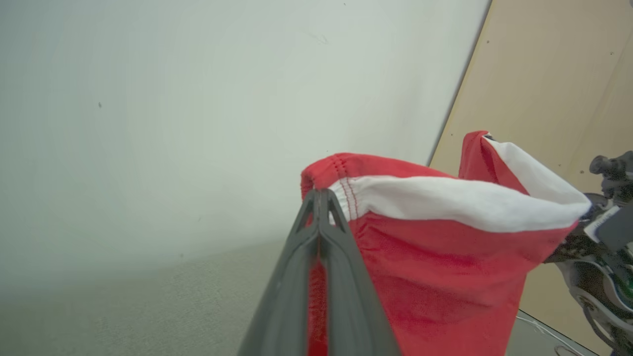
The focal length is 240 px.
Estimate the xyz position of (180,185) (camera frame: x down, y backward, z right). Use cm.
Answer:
(3.0, -50.8, -28.2)

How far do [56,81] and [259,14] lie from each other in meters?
0.367

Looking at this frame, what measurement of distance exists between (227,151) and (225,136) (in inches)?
1.39

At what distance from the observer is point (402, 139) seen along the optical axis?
3.618 ft

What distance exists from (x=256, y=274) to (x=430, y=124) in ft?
3.851

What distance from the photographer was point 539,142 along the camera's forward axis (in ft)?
3.049

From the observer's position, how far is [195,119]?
0.484 meters

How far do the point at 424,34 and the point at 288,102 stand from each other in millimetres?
689

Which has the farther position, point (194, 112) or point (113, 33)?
point (194, 112)

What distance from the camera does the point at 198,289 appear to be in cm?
36.9

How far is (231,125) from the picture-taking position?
54.0 centimetres

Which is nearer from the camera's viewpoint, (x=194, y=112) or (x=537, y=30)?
(x=194, y=112)

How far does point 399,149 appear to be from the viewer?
1108 millimetres

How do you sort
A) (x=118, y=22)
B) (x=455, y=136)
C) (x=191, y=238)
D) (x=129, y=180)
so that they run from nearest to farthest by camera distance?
(x=118, y=22) → (x=129, y=180) → (x=191, y=238) → (x=455, y=136)

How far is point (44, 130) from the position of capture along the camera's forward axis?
34.0 centimetres

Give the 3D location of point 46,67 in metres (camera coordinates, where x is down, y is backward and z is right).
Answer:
(-0.147, -0.320, -0.381)

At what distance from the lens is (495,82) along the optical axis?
1.084 meters

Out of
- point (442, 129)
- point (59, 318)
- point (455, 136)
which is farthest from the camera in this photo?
point (442, 129)

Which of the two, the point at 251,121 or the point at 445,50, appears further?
the point at 445,50

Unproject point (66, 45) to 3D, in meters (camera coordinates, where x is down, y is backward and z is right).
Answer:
(-0.181, -0.327, -0.358)

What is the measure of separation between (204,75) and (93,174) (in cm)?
26.1

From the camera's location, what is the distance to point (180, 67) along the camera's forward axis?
43.6cm

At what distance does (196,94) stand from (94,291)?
36.0 centimetres
